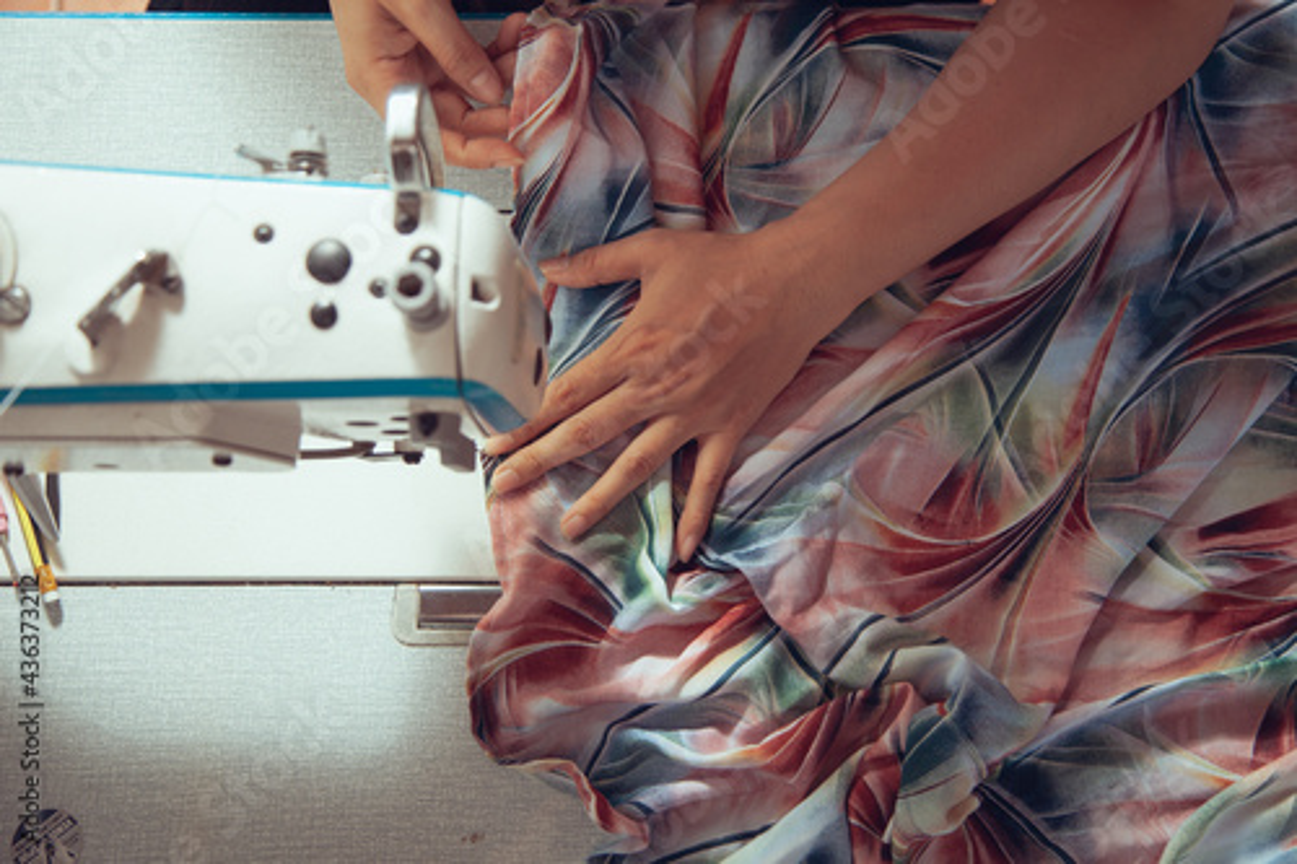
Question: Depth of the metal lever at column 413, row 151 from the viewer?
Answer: About 81.9 cm.

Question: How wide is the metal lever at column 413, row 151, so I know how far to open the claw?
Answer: Best guess: 2.6 cm.

